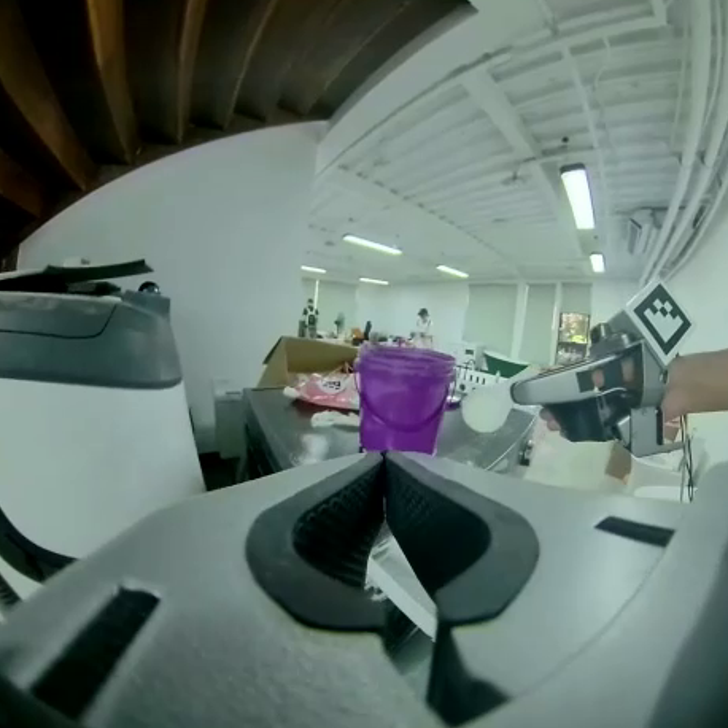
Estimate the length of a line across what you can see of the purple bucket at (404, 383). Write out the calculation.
Actual size ≈ 12.7 cm
Edge pixels: (361, 398), (445, 402)
Size in pixels = sqrt((445 - 361)^2 + (402 - 398)^2) = 84 px
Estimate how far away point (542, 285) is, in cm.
479.4
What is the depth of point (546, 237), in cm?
304.7
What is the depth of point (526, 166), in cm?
150.4
